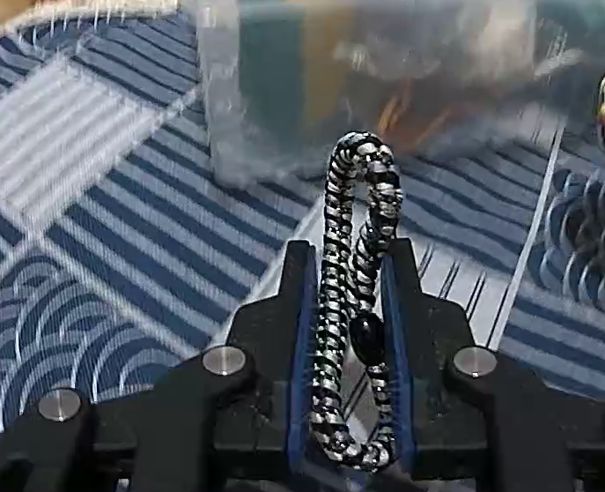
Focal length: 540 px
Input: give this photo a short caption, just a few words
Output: gripper squeezing a braided loop
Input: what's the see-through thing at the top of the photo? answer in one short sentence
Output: it looks like a clear plastic container or bag with some colorful stuff inside.
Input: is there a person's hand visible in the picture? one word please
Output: no
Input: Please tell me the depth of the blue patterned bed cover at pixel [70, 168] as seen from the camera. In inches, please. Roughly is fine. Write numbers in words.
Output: seven inches
